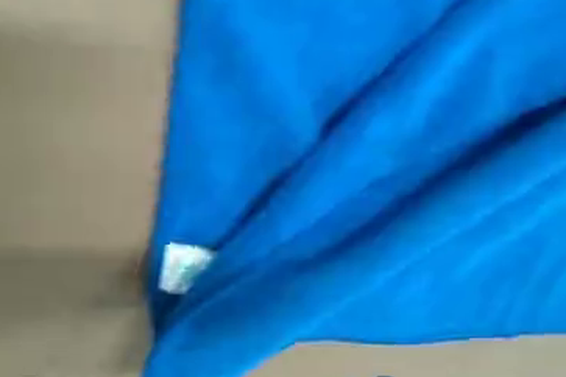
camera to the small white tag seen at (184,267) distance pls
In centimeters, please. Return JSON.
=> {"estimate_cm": 26.7}
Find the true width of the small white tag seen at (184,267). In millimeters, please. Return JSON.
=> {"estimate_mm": 19}
